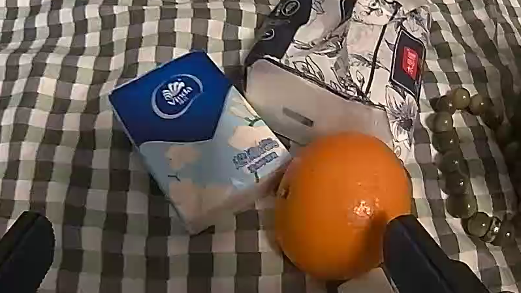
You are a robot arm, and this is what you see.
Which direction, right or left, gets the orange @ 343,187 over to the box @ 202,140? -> Left.
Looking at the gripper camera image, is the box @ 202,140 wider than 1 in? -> Yes.
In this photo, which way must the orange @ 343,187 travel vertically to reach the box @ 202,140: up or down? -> Up.
